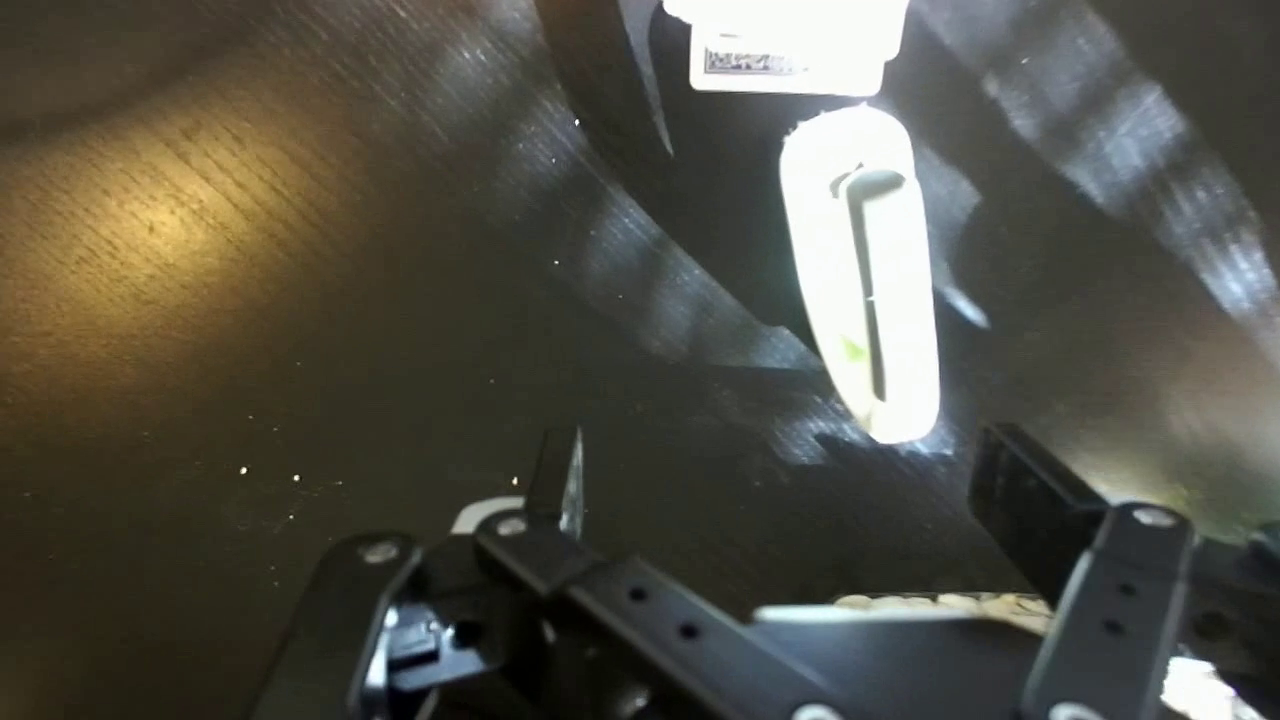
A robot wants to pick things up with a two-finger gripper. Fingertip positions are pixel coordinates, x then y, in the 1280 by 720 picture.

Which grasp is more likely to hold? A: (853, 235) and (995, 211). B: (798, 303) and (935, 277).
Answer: B

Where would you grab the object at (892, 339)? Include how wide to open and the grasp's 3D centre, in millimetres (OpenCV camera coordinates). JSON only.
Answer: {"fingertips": [[795, 290], [938, 271]], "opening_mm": 45, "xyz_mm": [70, -26, 233]}

